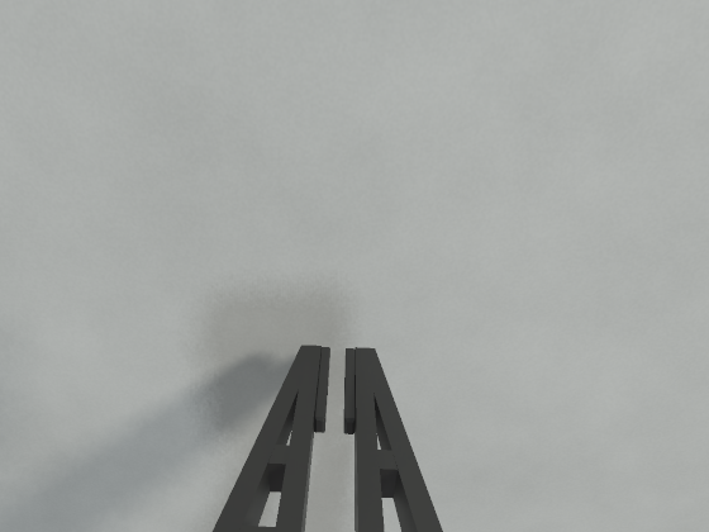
Pixel (702, 469) is less than 220 millimetres from camera, true? Reply YES or NO.
YES
What's the depth of pixel (66, 305) in this frame (millimetres)?
Pixel (66, 305) sits about 101 millimetres away.
camera to pixel (490, 52) distance pls
Measure in millimetres.
76 millimetres from the camera.
Which one's nearer, pixel (295, 172) or pixel (212, 348)?
That would be pixel (295, 172).
Can you tell how far pixel (222, 41) is from the camera (millimetres)?
Somewhere near 74 millimetres.
